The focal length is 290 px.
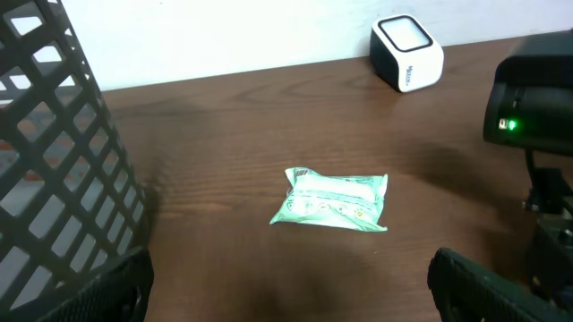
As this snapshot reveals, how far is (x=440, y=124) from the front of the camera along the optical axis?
1.399 feet

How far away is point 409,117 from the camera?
1.458 ft

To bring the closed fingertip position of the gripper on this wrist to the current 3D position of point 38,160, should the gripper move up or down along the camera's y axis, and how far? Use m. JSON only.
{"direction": "up", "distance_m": 0.034}

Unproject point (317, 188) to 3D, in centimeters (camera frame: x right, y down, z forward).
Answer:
(3.1, 3.0, 32.7)

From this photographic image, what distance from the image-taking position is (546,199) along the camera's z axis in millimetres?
239

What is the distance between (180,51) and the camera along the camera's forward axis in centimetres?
54.8

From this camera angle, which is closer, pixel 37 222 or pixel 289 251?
pixel 37 222

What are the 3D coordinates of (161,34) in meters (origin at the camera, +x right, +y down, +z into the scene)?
(-0.233, -0.230, 0.523)

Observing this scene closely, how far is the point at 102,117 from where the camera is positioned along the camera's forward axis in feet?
0.767

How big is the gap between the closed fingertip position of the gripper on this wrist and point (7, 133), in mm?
164

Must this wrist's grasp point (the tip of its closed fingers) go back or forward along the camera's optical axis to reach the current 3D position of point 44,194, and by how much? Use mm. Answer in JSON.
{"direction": "forward", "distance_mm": 78}

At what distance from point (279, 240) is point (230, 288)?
6.9 centimetres

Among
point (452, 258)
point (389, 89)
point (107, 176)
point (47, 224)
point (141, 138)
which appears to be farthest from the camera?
point (389, 89)

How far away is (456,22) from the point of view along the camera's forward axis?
0.572 metres

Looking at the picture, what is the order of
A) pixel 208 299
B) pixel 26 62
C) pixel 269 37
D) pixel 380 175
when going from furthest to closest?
1. pixel 269 37
2. pixel 380 175
3. pixel 208 299
4. pixel 26 62

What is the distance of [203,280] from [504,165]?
1.250 feet

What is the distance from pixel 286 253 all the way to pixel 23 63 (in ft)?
0.826

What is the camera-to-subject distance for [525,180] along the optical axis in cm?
34.3

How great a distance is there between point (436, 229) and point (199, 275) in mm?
250

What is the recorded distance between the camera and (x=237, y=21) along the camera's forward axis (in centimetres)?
52.3

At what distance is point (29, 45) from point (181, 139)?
0.287 m

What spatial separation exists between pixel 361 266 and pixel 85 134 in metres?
0.263

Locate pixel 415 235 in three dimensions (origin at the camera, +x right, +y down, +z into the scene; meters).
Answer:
(0.132, 0.078, 0.303)

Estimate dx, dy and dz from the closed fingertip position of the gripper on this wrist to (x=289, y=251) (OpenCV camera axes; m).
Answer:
(0.001, 0.060, 0.207)

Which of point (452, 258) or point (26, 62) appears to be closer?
point (452, 258)

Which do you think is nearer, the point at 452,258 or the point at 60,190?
the point at 452,258

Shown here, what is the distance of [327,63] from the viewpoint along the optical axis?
58.8 centimetres
